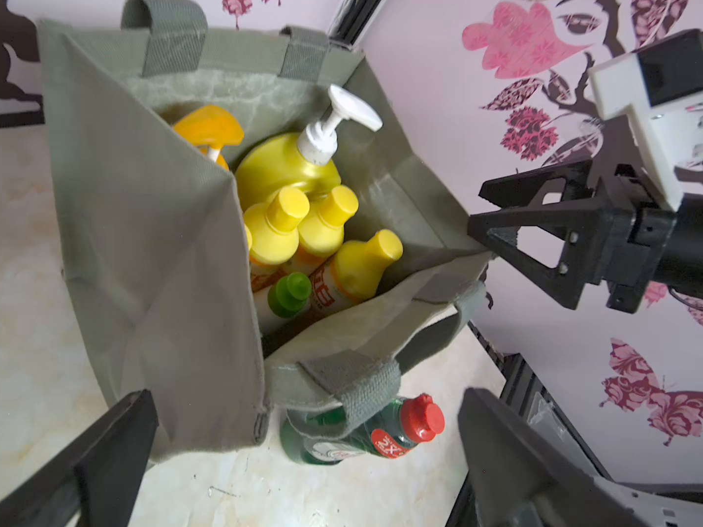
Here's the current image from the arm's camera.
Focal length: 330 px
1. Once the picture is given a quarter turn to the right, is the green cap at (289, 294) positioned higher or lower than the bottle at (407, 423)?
Higher
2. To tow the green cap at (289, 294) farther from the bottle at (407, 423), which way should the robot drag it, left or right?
Left
